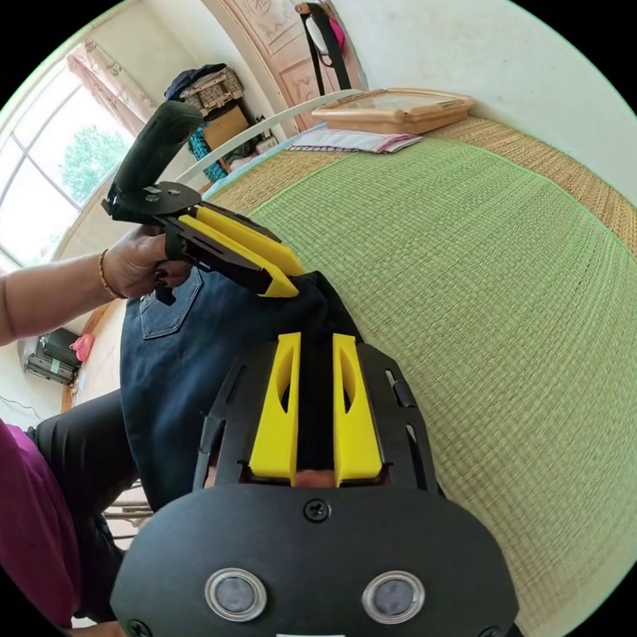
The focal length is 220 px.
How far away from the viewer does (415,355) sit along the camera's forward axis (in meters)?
0.21

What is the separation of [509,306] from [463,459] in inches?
6.98

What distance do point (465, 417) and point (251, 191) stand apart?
69.1 cm

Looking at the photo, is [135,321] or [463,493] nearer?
[463,493]

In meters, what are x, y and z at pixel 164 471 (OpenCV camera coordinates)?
(-0.199, 0.187, 0.194)

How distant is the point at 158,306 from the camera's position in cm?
33.4

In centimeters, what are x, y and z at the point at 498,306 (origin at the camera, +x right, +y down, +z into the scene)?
(20.8, -1.9, 20.5)

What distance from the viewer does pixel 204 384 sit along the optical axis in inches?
8.95

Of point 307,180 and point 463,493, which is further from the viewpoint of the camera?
point 307,180

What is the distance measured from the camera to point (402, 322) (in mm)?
236

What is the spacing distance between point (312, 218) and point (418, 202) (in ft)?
0.62

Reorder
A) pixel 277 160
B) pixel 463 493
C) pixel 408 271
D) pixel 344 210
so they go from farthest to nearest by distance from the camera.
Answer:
pixel 277 160
pixel 344 210
pixel 408 271
pixel 463 493

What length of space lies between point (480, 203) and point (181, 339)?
0.51 meters

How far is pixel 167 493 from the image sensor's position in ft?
0.58

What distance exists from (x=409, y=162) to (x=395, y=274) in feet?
1.09

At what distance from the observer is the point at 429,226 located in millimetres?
291

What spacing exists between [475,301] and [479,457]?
0.17 meters

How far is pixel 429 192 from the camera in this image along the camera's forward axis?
33.1cm

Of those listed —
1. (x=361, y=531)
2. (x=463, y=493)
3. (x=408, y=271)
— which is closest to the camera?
(x=361, y=531)

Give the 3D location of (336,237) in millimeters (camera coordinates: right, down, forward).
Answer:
(28, -129, 340)

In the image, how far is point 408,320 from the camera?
0.773ft

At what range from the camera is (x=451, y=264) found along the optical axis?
0.25 metres
